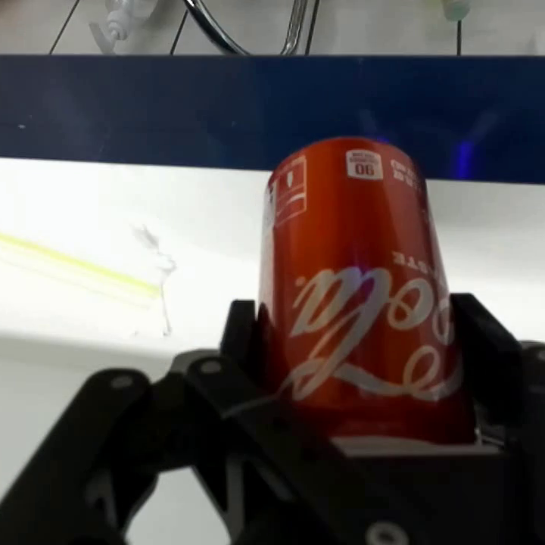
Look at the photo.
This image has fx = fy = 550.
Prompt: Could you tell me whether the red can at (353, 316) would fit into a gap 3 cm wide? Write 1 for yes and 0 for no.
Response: 0

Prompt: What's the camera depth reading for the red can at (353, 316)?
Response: From the look of it, the red can at (353, 316) is 13.4 cm from the camera.

